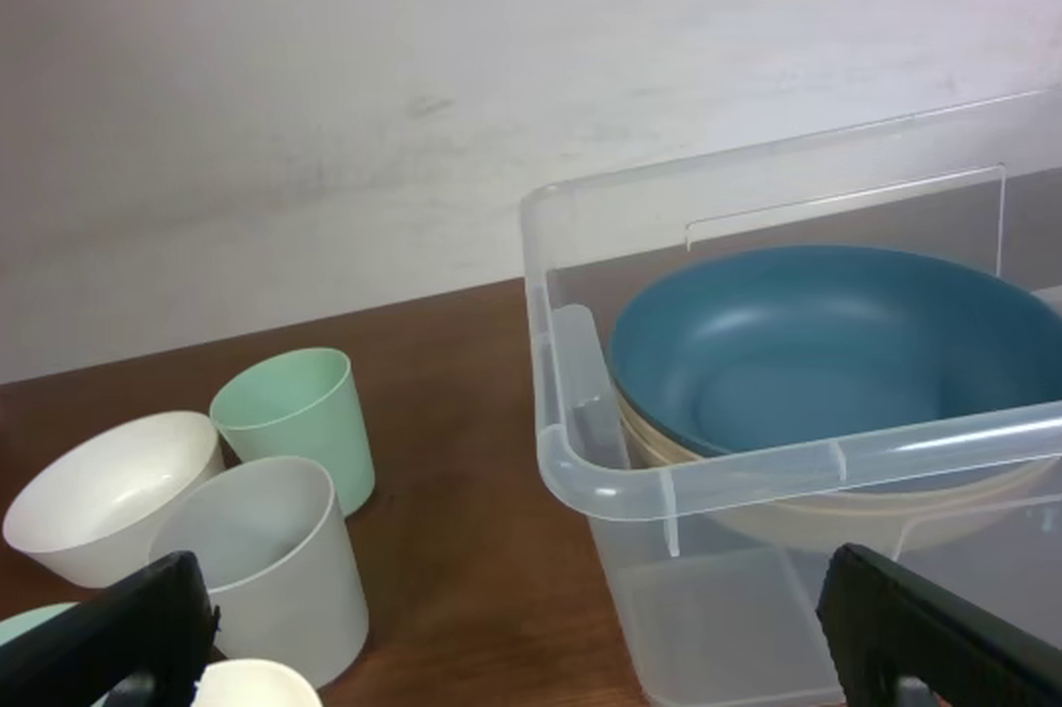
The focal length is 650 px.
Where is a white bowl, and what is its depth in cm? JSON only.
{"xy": [88, 513], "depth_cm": 39.8}
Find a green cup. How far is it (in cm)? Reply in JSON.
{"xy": [286, 393], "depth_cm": 37.7}
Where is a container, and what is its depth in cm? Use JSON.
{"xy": [999, 185], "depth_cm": 38.6}
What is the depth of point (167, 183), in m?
0.561
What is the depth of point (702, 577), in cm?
18.8
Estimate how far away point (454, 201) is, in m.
0.585
